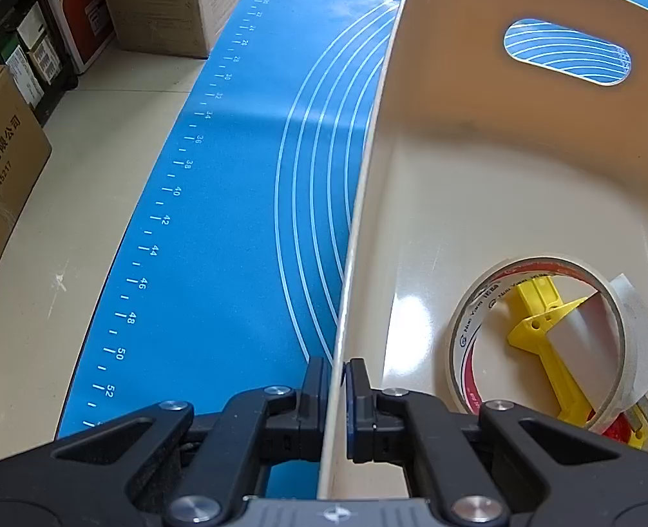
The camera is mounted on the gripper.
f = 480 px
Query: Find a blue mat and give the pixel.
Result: [235, 194]
